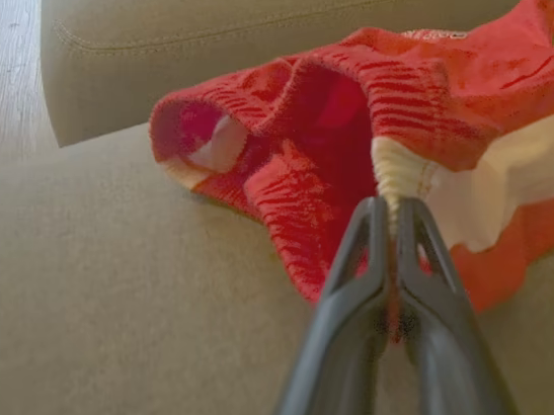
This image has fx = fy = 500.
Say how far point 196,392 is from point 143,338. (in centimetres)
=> 3.0
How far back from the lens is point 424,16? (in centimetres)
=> 44.3
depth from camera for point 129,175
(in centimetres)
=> 25.4
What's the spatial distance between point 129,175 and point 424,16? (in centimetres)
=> 32.5
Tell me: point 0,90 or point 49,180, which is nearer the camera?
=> point 49,180
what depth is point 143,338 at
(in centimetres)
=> 18.8
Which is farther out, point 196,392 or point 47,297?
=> point 47,297
